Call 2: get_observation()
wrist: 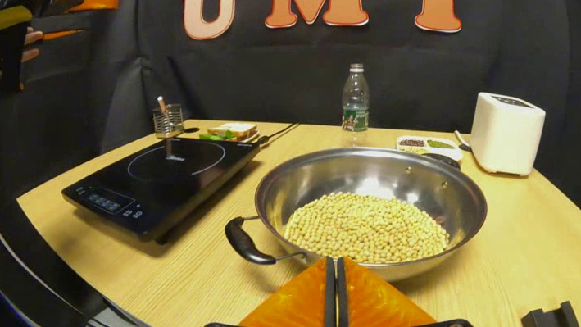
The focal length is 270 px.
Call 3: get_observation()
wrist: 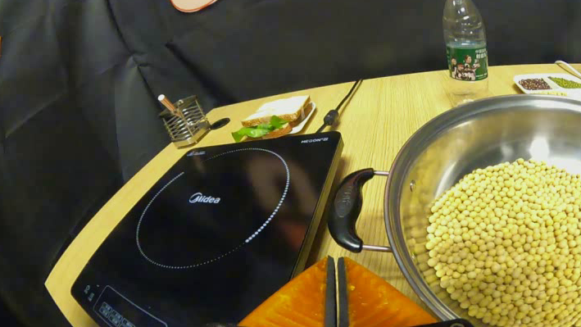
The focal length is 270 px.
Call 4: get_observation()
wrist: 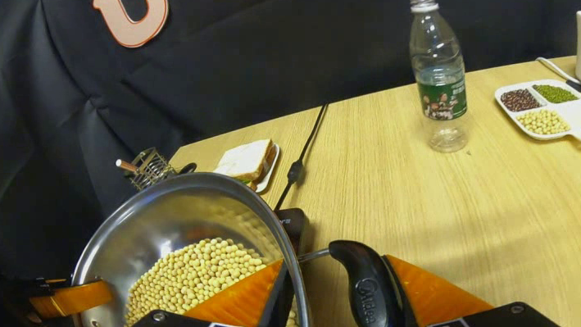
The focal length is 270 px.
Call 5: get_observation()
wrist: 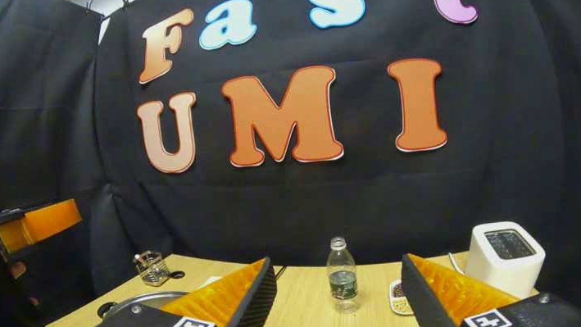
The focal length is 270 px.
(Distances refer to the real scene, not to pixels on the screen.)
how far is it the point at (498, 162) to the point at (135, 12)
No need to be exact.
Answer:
166cm.
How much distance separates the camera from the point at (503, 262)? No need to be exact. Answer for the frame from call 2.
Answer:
21cm.
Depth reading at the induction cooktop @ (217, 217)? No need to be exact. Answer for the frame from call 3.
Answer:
25cm.
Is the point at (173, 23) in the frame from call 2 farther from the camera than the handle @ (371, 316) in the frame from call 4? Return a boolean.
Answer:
True
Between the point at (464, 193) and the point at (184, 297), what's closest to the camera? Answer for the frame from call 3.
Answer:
The point at (184, 297).
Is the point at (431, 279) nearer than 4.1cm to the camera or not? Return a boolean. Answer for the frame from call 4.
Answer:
False
